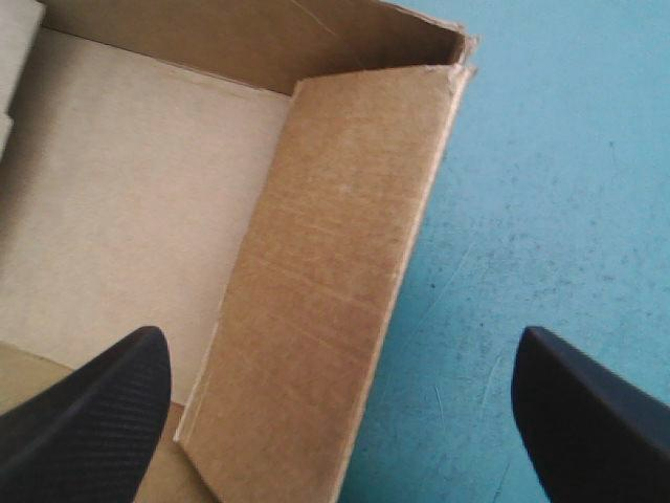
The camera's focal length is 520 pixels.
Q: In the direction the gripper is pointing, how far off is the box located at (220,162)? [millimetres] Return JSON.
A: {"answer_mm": 176}
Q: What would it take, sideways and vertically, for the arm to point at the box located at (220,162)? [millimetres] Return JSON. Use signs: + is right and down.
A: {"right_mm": -65, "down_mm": -6}
